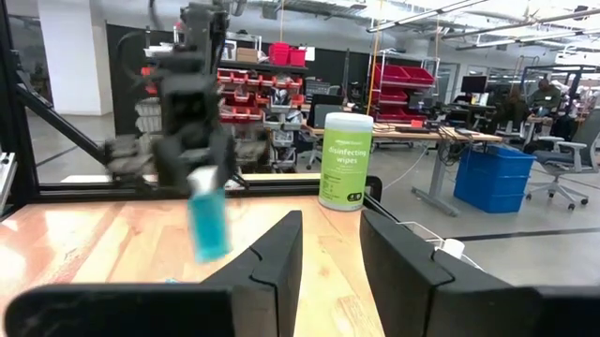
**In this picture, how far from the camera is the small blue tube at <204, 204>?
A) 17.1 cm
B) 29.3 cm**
B)

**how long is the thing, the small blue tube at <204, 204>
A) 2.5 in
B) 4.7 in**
A)

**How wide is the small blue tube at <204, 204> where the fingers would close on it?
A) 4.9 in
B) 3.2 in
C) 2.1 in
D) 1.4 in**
D)

